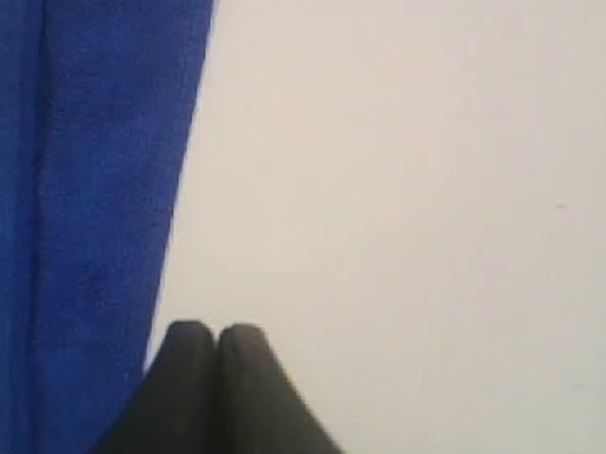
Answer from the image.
In this picture, how far from the camera is the surface at (511,267)? Reply in plain English.
About 23.4 cm.
From where the camera is, is the surface at (481,264) the more distant one compared to the surface at (212,398)? Reply YES or NO.
YES
Distance from the surface at (481,264) to the surface at (291,234)? Reply in plain English.
The distance is about 5.3 cm.
From the camera, how far is the surface at (588,386)? Reply in plain English.
It's 23.1 cm away.
How far away from the viewer does the surface at (37,134) sit? Reply in plain English.
It's about 25.0 cm away.
What is the depth value of the surface at (291,234)? Reply in plain English.
Somewhere near 24.2 cm.
Any idea how far the surface at (37,134) is from the surface at (511,267)? Reply in plain English.
About 14.6 cm apart.
At what distance from the camera does the surface at (94,89) appear? Reply in plain English.
24.8 cm from the camera.
